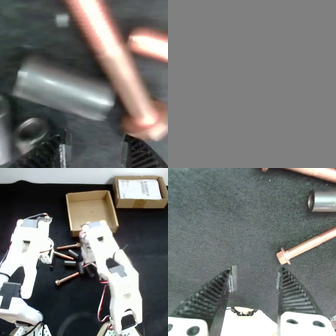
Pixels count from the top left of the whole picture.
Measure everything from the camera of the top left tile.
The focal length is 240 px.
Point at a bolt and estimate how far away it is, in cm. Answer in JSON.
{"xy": [105, 46], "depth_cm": 8.3}
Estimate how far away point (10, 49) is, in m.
0.10
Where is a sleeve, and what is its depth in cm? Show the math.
Location: (63, 87)
Edge pixels: (17, 73), (114, 105)
Apparent size = sqrt((114 - 17)^2 + (105 - 73)^2) = 102 px
Actual size: about 3.8 cm
Distance from the camera = focal length * actual size / apparent size = 240 * 3.8 / 102 = 8.9 cm
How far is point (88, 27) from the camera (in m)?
0.08
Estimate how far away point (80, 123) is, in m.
0.12
